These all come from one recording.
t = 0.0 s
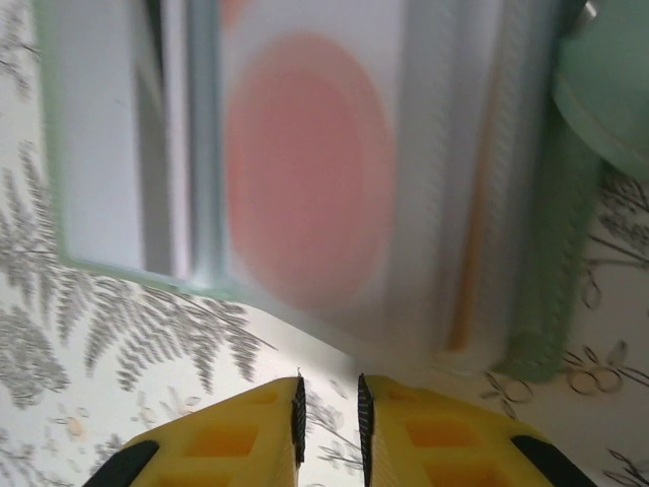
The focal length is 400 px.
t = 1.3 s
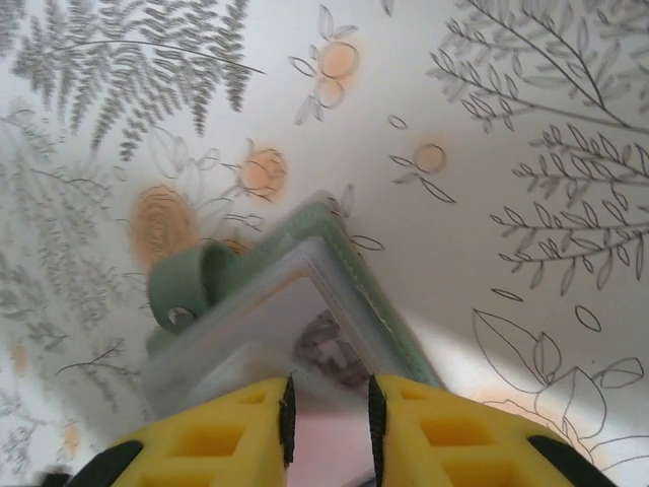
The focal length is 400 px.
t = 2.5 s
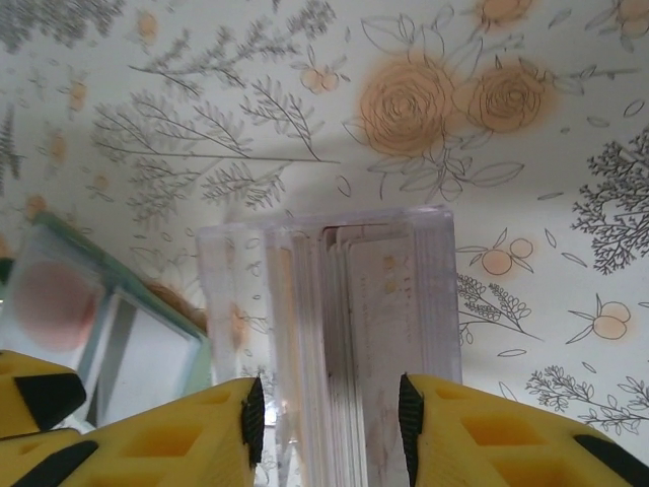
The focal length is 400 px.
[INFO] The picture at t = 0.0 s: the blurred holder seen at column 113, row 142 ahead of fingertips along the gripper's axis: 5.0 cm.
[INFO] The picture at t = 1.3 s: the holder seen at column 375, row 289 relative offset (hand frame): Right by 1.4 cm, up by 0.7 cm, forward by 3.5 cm.
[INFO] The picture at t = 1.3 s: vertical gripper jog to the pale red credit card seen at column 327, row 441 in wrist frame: Down by 3.3 cm.
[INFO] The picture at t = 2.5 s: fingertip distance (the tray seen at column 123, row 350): 17.1 cm.
